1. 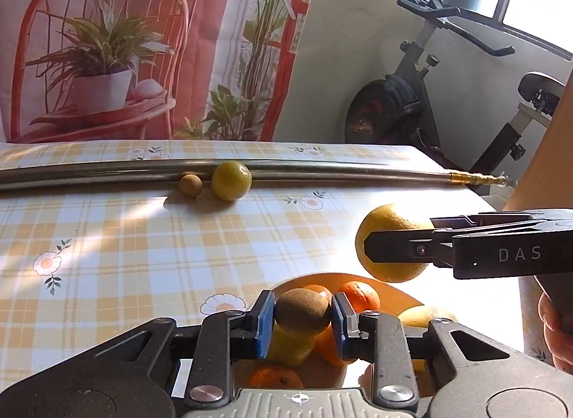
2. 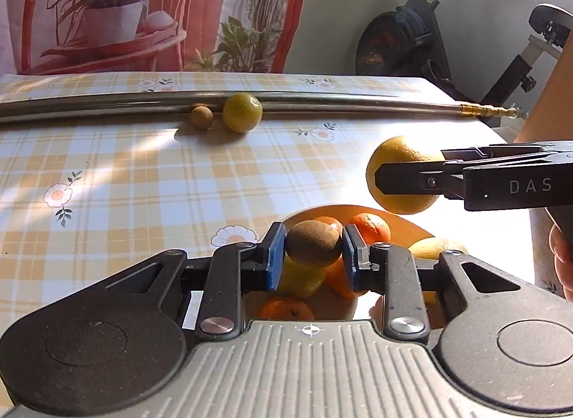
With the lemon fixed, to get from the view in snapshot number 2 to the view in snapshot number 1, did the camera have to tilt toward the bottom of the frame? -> no
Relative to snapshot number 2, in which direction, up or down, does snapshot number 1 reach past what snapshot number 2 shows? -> up
